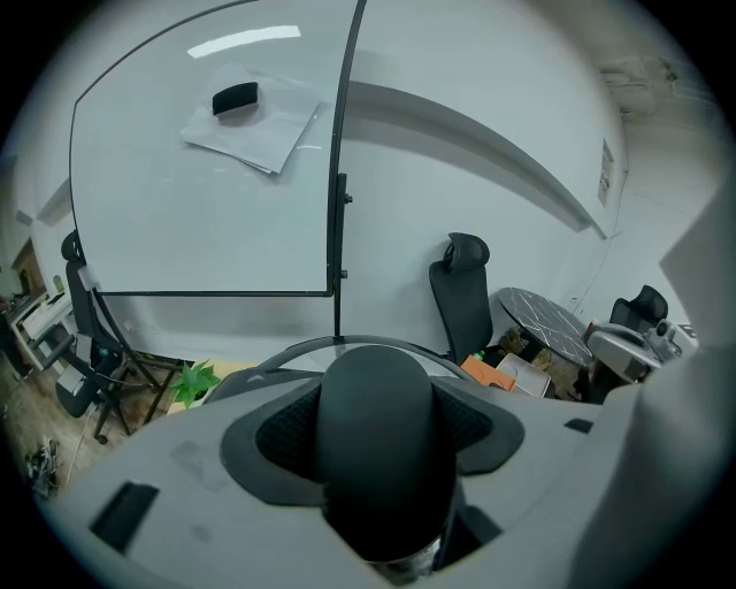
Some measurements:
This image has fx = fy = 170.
Could you check if the black lid knob @ (376, 420) is closer to the camera than 20 cm? Write 1 for yes and 0 for no.
Answer:
1
Farther one, pixel (367, 310) or pixel (399, 197)? Answer in a sentence.
Answer:
Pixel (367, 310) is farther.
Tell me the distance from the viewpoint to pixel (209, 296). Tell me briefly.
Answer:
Estimated at 42.2 cm.
Find the distance between pixel (426, 426) and the camera. Tell me briefly.
Answer:
Roughly 8.6 cm.
Give me the range from the camera to pixel (444, 273). Tell me briefly.
Answer:
Around 69.5 cm.
How far do you reckon the black lid knob @ (376, 420) is from pixel (444, 273)? Tell me briefly.
Answer:
Estimated: 70.0 cm.
Which is closest to the camera between pixel (384, 161) and pixel (316, 265)? Tell me briefly.
Answer:
Looks like pixel (316, 265).
